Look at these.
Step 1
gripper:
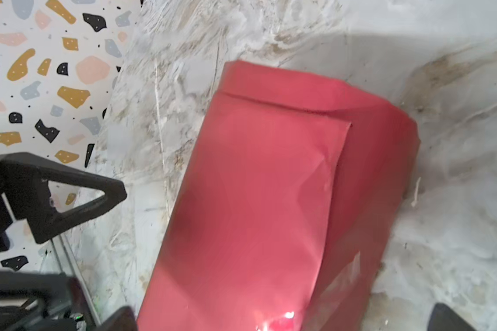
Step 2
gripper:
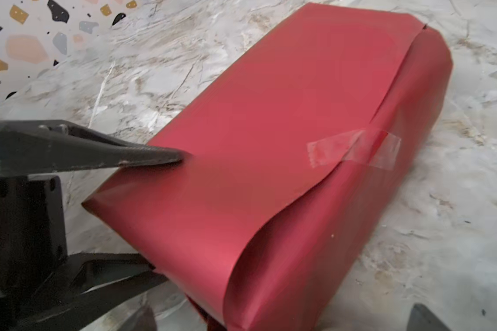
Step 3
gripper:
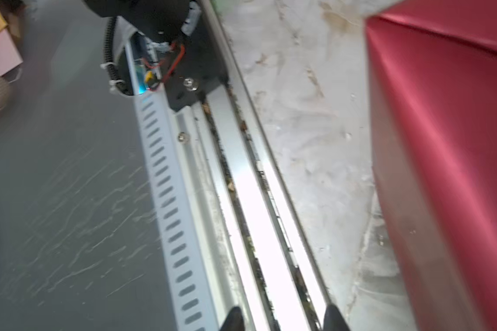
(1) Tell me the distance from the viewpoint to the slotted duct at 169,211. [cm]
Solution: 27.6 centimetres
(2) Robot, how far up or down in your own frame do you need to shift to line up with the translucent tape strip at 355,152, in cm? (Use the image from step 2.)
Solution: up 2.1 centimetres
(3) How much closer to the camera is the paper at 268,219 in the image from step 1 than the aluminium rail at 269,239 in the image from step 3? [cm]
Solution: 8.2 centimetres
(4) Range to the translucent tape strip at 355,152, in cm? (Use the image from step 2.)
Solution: 14.7 centimetres
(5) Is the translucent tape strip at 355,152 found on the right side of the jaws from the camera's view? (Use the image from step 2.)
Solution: yep
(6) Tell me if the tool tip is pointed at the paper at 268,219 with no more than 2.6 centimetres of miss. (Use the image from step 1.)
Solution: yep
